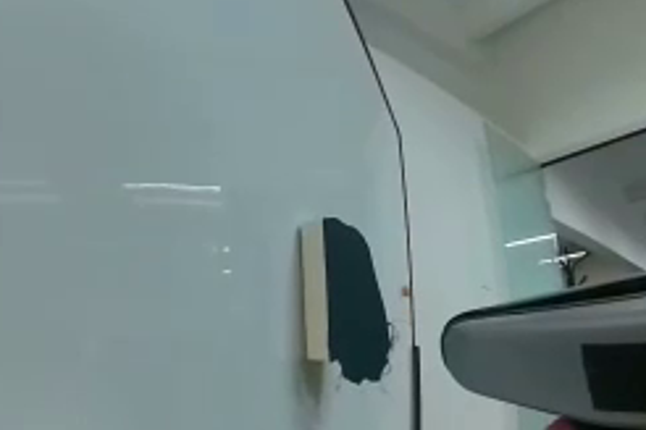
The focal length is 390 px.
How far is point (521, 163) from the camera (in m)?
2.512
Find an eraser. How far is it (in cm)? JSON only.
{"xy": [347, 302], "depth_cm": 30.4}
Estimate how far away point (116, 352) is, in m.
0.140
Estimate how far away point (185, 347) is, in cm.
17.8
